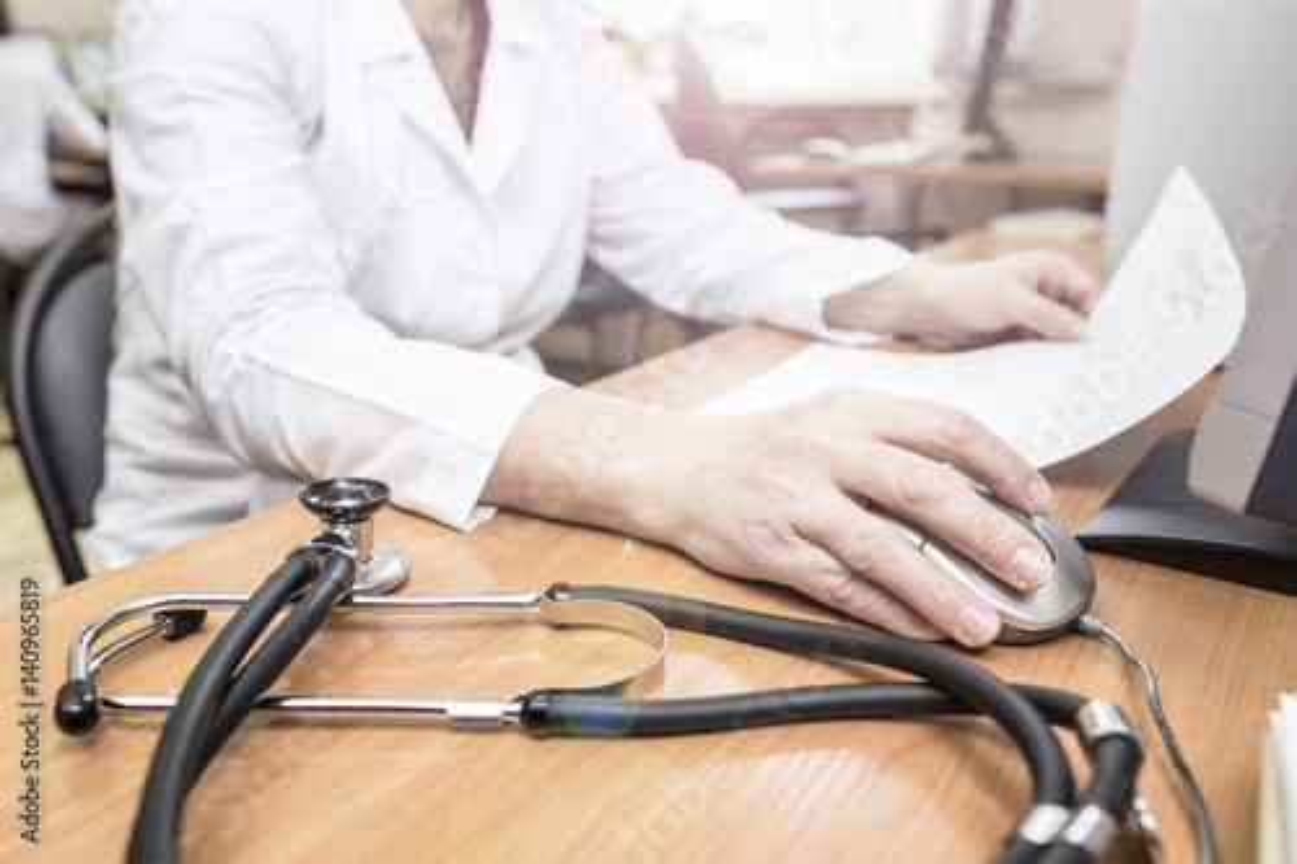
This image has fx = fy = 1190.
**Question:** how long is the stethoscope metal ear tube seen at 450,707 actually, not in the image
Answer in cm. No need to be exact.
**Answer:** 19 centimetres end to end.

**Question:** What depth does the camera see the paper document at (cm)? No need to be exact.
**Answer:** The paper document sits about 63 centimetres away.

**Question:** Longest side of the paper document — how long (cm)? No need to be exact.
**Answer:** Approximately 29 centimetres.

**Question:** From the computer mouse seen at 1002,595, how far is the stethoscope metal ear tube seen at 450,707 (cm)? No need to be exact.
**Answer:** About 20 centimetres apart.

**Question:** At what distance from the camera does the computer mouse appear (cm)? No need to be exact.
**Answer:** I'd estimate 42 centimetres.

